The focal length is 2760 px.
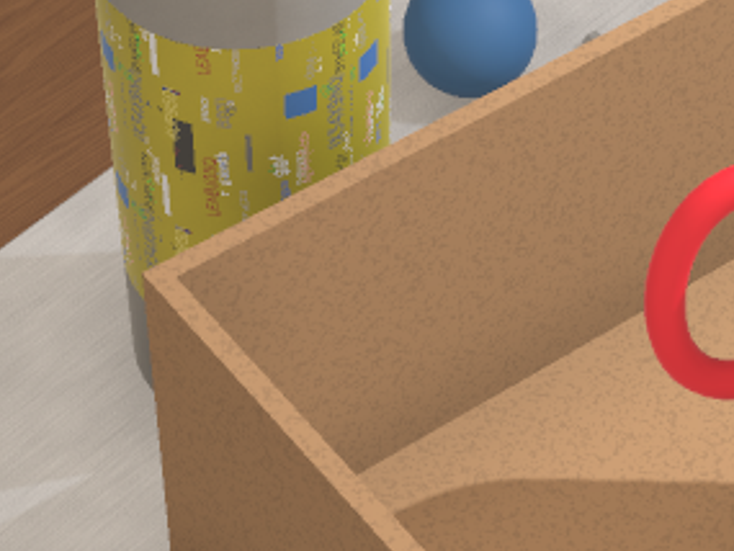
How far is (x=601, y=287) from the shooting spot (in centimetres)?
79.1

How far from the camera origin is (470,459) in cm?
77.7

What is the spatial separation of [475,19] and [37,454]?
19.3 centimetres

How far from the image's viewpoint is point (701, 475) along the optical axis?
77.2cm

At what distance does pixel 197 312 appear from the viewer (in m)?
0.659

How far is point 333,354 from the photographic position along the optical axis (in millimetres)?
729

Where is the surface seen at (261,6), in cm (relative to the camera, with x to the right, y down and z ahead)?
(-2.6, -6.5, 66.7)

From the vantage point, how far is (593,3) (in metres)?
0.912

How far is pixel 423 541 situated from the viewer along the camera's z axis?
758 mm

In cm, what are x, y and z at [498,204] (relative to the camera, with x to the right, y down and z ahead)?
(3.5, -1.9, 73.2)

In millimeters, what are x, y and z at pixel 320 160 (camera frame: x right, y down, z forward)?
(-12, -30, 713)

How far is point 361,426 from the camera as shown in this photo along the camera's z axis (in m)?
0.759

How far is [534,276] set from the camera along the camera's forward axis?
30.13 inches
